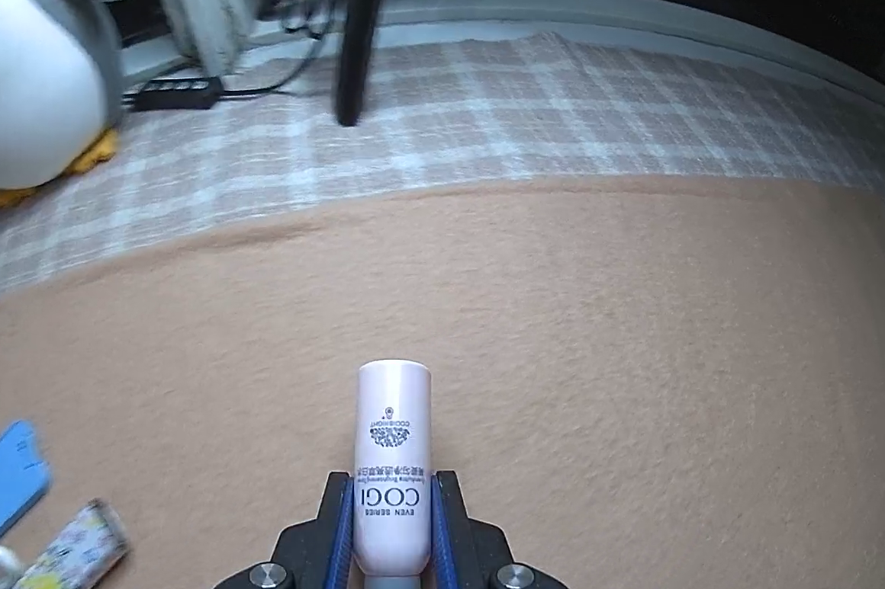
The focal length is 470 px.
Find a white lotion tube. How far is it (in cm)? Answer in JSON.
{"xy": [394, 390], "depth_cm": 11.5}
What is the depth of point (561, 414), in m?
0.15
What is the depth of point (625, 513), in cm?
13.4
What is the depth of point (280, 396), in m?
0.16
